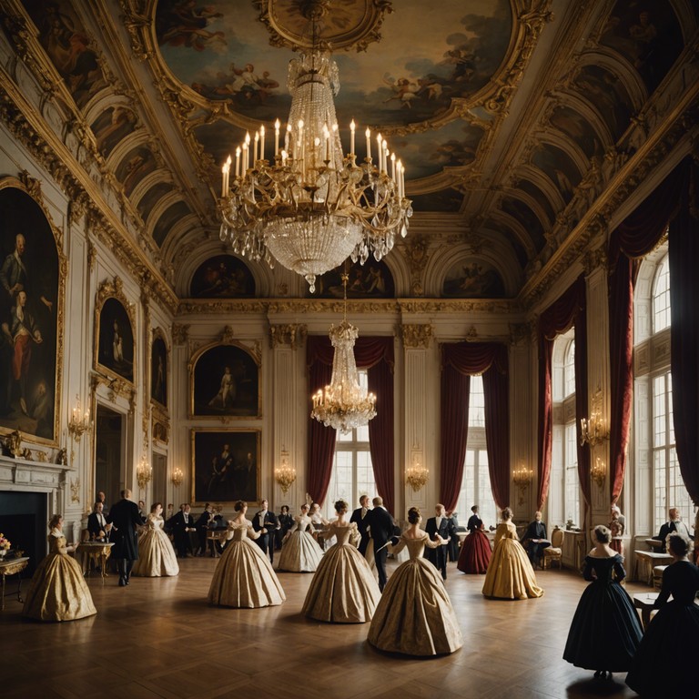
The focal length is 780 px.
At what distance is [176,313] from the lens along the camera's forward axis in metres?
22.2

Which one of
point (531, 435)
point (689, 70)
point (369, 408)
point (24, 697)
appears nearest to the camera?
point (24, 697)

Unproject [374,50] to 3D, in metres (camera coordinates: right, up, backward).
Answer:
(0.43, 5.09, -13.35)

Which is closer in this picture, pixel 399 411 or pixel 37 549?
pixel 37 549

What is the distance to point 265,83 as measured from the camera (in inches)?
567

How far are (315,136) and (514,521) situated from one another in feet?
46.3

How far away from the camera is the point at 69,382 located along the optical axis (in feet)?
43.5

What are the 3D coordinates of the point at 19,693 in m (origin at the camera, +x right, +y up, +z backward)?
(-2.72, -2.84, -6.46)

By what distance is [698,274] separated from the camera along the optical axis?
34.9ft

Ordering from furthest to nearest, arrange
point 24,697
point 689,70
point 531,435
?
point 531,435 → point 689,70 → point 24,697

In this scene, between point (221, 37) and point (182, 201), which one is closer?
point (221, 37)

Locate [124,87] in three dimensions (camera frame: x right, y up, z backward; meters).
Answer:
(-3.95, 4.59, -13.75)

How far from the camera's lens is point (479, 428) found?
22250 millimetres

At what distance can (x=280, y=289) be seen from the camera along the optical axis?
73.5 feet

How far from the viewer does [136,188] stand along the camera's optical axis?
17.4 m

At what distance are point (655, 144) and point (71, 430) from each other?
10.5 m

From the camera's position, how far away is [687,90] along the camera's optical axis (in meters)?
10.7

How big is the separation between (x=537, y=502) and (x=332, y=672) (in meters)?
13.4

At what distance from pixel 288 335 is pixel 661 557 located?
1246cm

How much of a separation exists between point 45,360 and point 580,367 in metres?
10.3

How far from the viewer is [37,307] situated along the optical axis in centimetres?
1188

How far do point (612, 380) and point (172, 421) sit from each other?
12.4 metres

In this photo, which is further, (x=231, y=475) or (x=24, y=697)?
(x=231, y=475)
